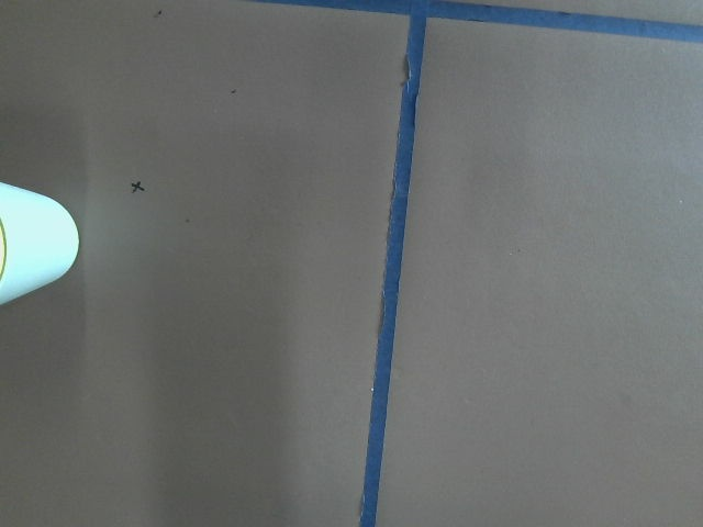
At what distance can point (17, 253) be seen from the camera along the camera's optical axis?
0.248 m

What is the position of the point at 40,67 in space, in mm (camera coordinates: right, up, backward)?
(-193, 120, -312)

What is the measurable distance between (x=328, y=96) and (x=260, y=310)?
14.1 cm

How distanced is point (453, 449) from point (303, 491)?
103 mm

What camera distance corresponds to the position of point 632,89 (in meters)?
0.314

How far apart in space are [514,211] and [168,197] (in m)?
0.218

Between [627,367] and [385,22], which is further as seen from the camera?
[627,367]

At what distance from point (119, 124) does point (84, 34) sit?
0.058 meters

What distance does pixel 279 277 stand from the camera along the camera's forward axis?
0.324m

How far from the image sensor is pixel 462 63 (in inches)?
12.30

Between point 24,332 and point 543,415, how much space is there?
0.341 meters

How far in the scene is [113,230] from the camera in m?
0.321

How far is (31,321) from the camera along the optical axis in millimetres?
326

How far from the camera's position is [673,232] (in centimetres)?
32.3

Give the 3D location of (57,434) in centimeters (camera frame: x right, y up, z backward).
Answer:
(-19.4, -11.4, -33.3)

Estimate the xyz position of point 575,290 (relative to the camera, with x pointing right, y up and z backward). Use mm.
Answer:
(142, -18, -326)

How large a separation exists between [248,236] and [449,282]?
131mm

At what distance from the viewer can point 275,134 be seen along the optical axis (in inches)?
12.44

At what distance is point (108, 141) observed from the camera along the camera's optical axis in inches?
12.44
